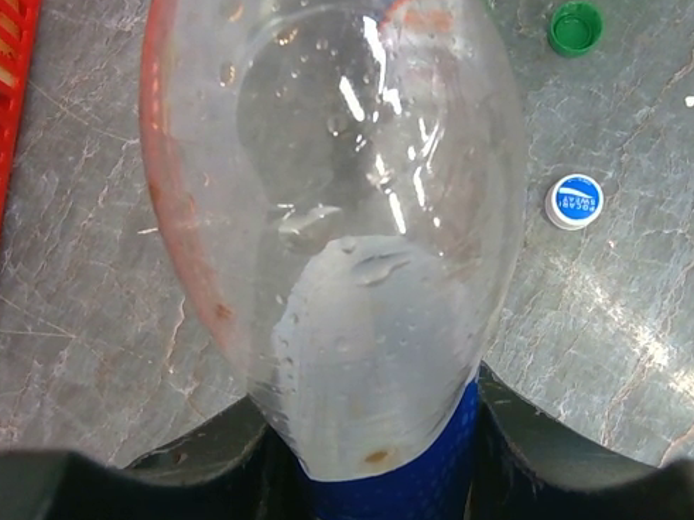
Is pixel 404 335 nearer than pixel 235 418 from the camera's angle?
Yes

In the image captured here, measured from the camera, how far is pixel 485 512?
92 mm

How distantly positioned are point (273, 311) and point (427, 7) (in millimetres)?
43

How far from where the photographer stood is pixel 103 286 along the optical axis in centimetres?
35.2

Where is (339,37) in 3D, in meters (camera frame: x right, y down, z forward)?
(-0.001, -0.026, 0.067)

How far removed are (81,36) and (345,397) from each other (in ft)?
1.243

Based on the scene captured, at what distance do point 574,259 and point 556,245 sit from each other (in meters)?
0.013

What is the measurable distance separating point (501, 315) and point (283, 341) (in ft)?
0.879

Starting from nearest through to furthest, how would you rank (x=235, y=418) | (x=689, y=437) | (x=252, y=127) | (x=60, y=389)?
(x=252, y=127) < (x=235, y=418) < (x=689, y=437) < (x=60, y=389)

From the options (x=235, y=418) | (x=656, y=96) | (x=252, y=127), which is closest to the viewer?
(x=252, y=127)

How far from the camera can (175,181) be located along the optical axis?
0.236ft

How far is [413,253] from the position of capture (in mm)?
67

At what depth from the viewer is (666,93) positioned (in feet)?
1.041

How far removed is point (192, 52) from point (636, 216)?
0.308 m

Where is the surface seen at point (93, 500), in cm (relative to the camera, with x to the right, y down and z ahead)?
(-1.8, 1.7, 4.1)

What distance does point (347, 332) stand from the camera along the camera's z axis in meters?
0.067

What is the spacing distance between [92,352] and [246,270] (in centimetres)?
31.9

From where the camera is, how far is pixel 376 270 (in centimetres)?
6.6

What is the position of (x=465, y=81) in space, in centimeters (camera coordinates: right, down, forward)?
(1.6, -2.4, 7.3)

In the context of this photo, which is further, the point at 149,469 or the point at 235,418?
the point at 235,418

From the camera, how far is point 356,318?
0.066m

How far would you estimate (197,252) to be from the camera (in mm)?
72

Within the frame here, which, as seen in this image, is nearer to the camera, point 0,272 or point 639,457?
point 639,457
